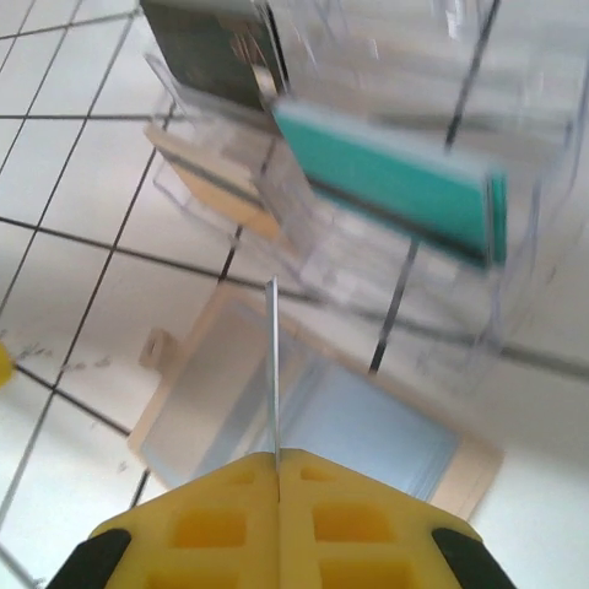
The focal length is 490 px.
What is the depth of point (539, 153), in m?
0.201
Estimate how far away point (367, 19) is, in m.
0.272
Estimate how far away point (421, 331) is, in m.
0.205
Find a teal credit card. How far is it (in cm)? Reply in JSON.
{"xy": [444, 199], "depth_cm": 15.0}
